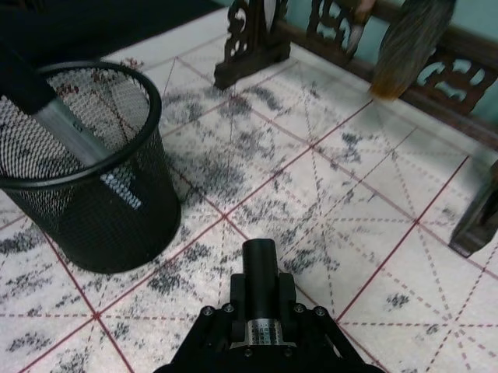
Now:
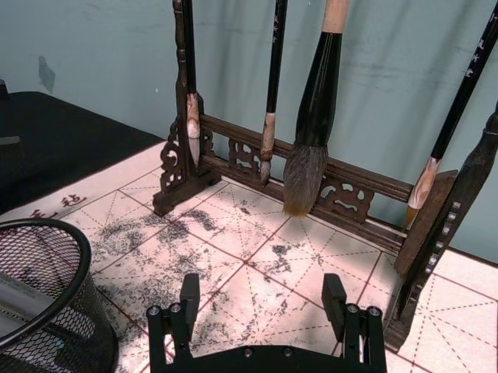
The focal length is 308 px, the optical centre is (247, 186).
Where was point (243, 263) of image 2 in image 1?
[309, 147]
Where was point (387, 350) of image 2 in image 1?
[455, 254]
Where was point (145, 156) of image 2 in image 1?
[206, 24]
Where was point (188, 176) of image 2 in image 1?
[255, 47]
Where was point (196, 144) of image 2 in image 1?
[272, 2]
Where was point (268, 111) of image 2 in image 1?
out of view
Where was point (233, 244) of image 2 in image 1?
[299, 127]
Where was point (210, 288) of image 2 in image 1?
[273, 167]
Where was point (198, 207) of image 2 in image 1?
[263, 84]
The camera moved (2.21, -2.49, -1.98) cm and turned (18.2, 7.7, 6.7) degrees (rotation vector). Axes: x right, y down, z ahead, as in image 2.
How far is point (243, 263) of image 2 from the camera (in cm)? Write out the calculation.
In image 1: (309, 147)
Lens distortion: small
Without the rotation = (309, 147) rotated by (-18.2, -7.7, -6.7) degrees = (268, 241)
Disparity in x = 268 − 243 = 25 px
Pixels from centre = 268 − 247 = 21 px
Depth = (focal length × move right − pixels from centre × move ahead) ÷ disparity = (308 × 2.21 − 21 × (-1.98)) ÷ 25 = (680.68 − (-41.58)) ÷ 25 = 722.26 ÷ 25 = 28.9 cm
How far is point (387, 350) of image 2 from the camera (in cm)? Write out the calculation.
In image 1: (455, 254)
Lens distortion: small
Without the rotation = (455, 254) rotated by (-18.2, -7.7, -6.7) degrees = (431, 332)
Disparity in x = 431 − 387 = 44 px
Pixels from centre = 431 − 247 = 184 px
Depth = (focal length × move right − pixels from centre × move ahead) ÷ disparity = (308 × 2.21 − 184 × (-1.98)) ÷ 44 = (680.68 − (-364.32)) ÷ 44 = 1045 ÷ 44 = 23.8 cm
